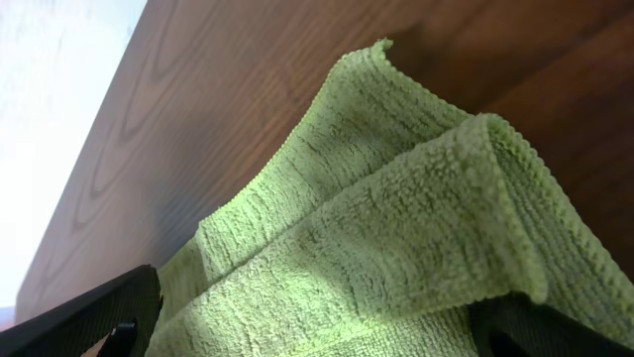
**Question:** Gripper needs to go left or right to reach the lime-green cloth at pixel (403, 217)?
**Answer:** Right.

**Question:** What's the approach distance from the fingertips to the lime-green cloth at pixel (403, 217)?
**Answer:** About 1.2 cm.

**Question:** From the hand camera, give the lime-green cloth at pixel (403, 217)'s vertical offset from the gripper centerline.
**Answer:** Up 2.0 cm.

